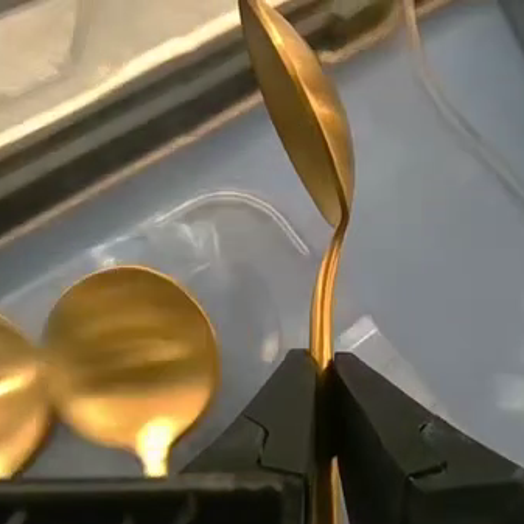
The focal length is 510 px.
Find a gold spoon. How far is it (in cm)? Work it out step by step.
Pixel: (128, 333)
Edge pixels: (53, 310), (206, 407)
Span in the image = sqrt((206 - 53)^2 + (407 - 310)^2) = 181 px
True span: about 5.0 cm
Distance = focal length * true span / span in the image = 510 * 5.0 / 181 = 14.1 cm
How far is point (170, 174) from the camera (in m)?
0.19
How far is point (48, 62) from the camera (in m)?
0.19
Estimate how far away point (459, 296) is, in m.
0.18
